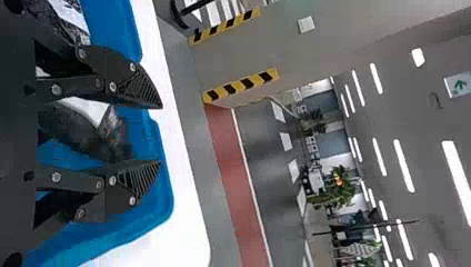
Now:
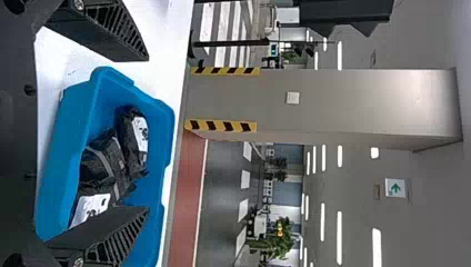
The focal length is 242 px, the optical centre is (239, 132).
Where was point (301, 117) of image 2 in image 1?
[323, 41]
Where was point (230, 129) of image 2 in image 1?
[250, 85]
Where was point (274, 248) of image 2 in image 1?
[338, 198]
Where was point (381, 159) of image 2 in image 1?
[429, 62]
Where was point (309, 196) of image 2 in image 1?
[356, 137]
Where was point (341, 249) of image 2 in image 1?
[410, 176]
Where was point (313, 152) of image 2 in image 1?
[346, 91]
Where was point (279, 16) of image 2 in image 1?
out of view
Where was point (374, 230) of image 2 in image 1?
[445, 143]
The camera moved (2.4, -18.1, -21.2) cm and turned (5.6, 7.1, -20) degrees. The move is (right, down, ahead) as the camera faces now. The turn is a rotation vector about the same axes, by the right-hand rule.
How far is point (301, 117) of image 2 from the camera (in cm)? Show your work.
Same point in image 1: (323, 41)
Lens distortion: small
Without the rotation = (323, 41) rotated by (-5.6, -7.1, 20) degrees = (310, 96)
Parallax in y = 96 - 117 = -21 px
Pixels from centre = 96 - 132 = -36 px
Depth = (focal length * move down - pixels from centre * move ahead) / parallax = (242 * (-18.1) - (-36) * (-21.2)) / (-21) = (-4380.2 - 763.2) / (-21) = -5143.4 / (-21) = 244.9 cm
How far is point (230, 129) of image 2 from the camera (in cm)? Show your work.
Same point in image 1: (250, 85)
Lens distortion: small
Without the rotation = (250, 85) rotated by (-5.6, -7.1, 20) degrees = (232, 110)
Parallax in y = 110 - 129 = -19 px
Pixels from centre = 110 - 132 = -22 px
Depth = (focal length * move down - pixels from centre * move ahead) / parallax = (242 * (-18.1) - (-22) * (-21.2)) / (-19) = (-4380.2 - 466.4) / (-19) = -4846.6 / (-19) = 255.1 cm
